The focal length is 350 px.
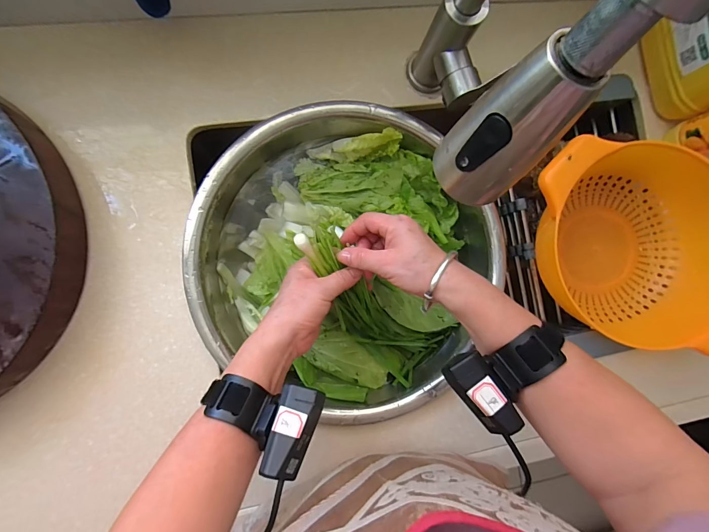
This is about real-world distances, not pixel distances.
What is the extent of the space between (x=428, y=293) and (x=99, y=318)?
0.350m

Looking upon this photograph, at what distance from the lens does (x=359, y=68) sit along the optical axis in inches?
16.85

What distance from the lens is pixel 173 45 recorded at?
0.400 m

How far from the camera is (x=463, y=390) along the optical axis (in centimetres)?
28.8

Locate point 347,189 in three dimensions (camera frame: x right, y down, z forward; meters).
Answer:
(-0.008, -0.098, 0.443)

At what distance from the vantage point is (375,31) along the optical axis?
17.05 inches

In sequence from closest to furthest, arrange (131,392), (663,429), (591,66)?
1. (591,66)
2. (663,429)
3. (131,392)

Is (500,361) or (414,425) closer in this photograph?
(500,361)

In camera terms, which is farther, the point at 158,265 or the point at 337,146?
the point at 337,146

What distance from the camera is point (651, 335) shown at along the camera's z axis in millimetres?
423

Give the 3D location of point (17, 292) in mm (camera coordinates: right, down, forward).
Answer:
(-315, 25, 323)

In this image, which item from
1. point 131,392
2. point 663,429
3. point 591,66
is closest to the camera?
point 591,66

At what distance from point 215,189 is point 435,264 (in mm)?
257

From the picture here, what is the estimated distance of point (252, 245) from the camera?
449 mm

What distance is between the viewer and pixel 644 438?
0.811ft

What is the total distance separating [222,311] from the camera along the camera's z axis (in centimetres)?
42.0

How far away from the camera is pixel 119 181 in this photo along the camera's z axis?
1.261 ft

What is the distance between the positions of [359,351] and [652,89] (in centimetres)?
52.5

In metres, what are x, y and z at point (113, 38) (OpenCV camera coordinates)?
(-0.273, -0.258, 0.393)

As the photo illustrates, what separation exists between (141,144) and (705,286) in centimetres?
68.0

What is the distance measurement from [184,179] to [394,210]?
0.810ft

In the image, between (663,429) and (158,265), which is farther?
(158,265)

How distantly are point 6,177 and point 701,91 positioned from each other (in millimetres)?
758
